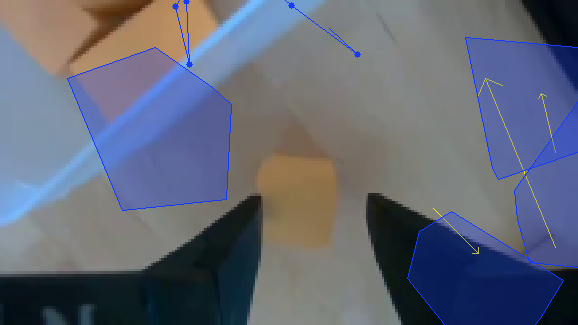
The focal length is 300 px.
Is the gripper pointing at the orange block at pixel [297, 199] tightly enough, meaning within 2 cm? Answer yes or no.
Yes
